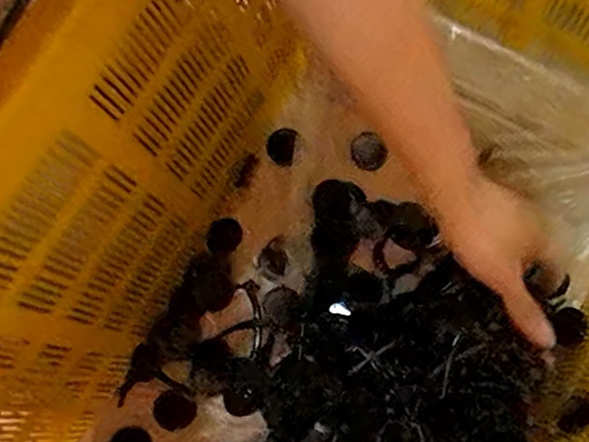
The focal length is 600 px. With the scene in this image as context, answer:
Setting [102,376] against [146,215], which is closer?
[146,215]

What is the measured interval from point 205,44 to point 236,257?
0.191m

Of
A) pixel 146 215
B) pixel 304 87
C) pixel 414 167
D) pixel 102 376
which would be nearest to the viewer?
pixel 414 167

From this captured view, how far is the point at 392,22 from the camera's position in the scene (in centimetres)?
30.9

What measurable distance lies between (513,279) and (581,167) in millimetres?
190

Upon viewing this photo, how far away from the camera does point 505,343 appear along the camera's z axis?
497 mm

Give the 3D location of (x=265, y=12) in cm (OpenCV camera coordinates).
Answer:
(-1.9, -15.7, 47.2)

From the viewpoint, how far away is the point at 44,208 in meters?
0.378

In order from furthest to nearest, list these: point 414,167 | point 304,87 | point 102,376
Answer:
point 304,87 → point 102,376 → point 414,167

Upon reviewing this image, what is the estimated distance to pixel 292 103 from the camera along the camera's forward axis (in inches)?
22.41

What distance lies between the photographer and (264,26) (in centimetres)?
48.1

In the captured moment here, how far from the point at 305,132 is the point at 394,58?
9.97 inches

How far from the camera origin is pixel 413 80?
0.323 meters

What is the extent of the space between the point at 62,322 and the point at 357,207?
265 millimetres

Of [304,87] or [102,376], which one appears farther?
[304,87]

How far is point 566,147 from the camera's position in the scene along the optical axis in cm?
50.1

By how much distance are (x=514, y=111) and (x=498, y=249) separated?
0.196 meters

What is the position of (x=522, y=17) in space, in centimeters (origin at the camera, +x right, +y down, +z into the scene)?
(18.8, -16.6, 48.4)

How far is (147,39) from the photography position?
39.5 cm

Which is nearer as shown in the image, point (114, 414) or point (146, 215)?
point (146, 215)

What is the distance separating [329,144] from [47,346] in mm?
289

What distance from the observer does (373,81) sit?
33.4cm

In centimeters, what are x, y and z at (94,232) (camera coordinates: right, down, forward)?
(-13.2, 0.9, 42.5)
